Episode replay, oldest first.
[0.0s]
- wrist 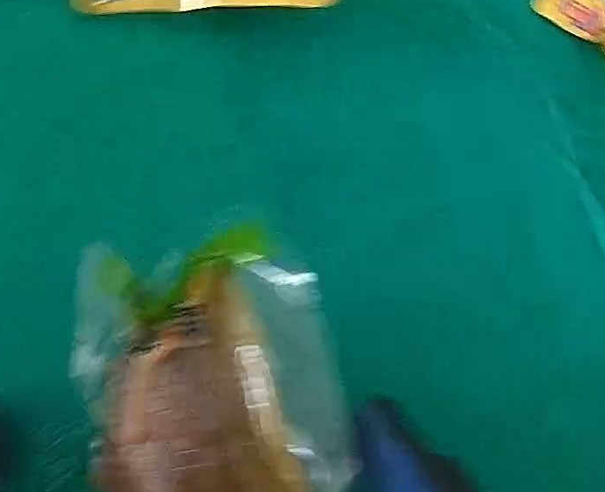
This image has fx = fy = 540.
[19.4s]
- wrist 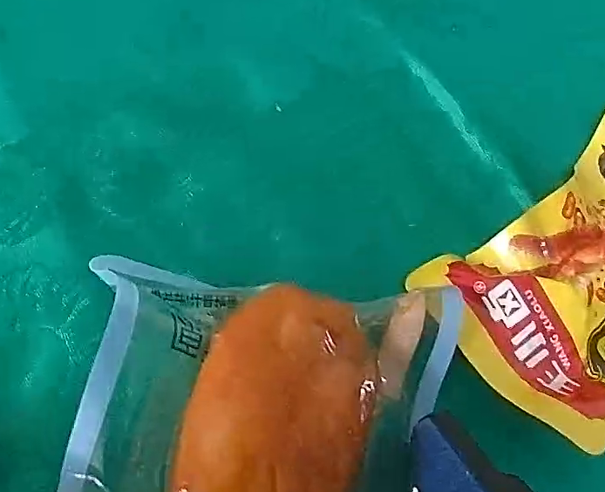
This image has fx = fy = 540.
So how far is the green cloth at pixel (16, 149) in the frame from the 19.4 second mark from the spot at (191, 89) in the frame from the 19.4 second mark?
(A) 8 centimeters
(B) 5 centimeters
(B) 5 centimeters
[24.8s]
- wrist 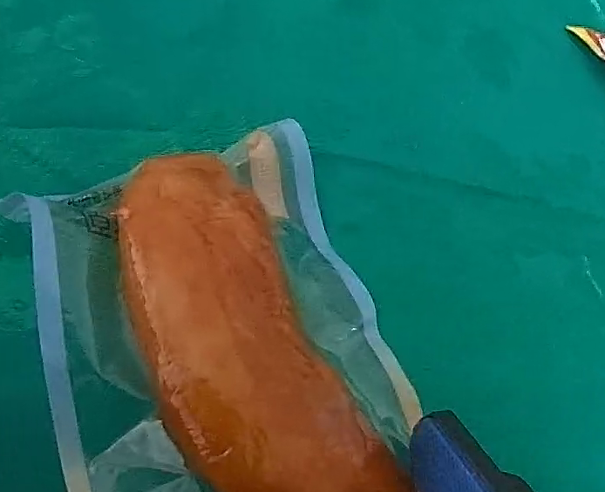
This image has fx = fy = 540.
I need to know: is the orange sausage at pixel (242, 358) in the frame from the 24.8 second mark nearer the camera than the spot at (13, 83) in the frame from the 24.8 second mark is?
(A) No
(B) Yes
(B) Yes
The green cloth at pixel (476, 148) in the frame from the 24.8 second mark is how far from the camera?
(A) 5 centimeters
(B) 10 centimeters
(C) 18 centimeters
(C) 18 centimeters
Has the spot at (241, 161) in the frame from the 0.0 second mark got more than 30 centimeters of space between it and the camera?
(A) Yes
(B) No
(B) No
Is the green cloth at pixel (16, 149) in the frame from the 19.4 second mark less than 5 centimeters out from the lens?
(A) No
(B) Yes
(A) No
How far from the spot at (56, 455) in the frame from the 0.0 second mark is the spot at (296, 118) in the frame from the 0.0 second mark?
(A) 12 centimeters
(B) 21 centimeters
(A) 12 centimeters
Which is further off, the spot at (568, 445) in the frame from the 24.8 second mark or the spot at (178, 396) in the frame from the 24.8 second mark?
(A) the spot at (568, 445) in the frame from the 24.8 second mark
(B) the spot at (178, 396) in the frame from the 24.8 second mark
(A) the spot at (568, 445) in the frame from the 24.8 second mark
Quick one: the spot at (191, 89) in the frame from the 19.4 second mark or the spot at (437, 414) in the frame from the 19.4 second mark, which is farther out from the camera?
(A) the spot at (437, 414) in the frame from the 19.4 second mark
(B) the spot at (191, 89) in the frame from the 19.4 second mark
(B) the spot at (191, 89) in the frame from the 19.4 second mark
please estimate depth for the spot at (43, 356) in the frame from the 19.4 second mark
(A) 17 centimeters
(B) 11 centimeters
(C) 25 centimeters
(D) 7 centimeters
(B) 11 centimeters
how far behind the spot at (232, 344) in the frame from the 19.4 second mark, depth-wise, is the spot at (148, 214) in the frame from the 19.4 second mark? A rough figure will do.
3 centimeters
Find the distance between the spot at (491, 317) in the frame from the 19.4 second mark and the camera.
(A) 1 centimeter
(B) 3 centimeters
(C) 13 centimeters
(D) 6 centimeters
(C) 13 centimeters
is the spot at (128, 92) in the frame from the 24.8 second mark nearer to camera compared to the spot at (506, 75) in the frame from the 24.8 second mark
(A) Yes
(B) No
(A) Yes
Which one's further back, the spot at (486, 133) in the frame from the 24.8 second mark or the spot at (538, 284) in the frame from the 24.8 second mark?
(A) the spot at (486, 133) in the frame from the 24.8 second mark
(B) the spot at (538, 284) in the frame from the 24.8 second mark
(A) the spot at (486, 133) in the frame from the 24.8 second mark
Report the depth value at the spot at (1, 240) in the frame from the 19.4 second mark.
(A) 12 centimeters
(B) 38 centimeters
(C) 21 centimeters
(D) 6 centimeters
(A) 12 centimeters
